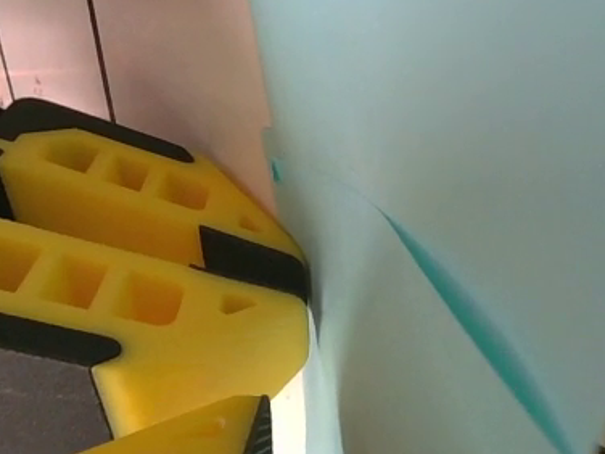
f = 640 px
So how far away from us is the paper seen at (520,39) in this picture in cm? 7.5 centimeters
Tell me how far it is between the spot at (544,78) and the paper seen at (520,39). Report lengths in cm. 0.6 centimeters
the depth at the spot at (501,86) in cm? 7.8 centimeters
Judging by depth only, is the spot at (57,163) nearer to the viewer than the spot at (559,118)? No
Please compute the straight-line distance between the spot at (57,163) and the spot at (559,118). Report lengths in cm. 9.5 centimeters
